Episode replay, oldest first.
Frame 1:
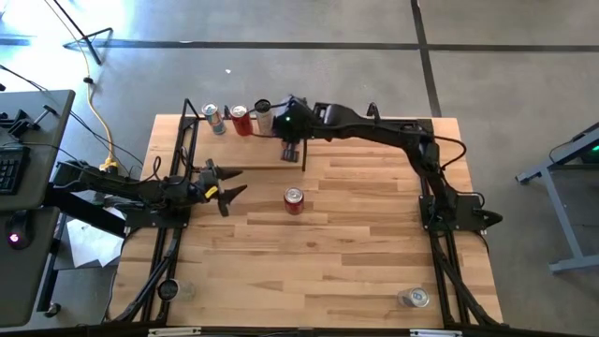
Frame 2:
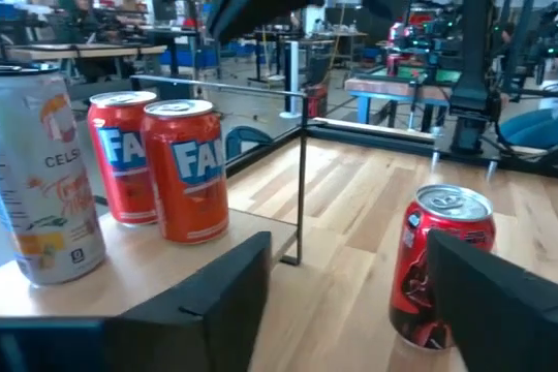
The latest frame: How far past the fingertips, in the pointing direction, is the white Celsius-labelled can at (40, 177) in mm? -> Approximately 113 mm
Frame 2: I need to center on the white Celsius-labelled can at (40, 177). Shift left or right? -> Left
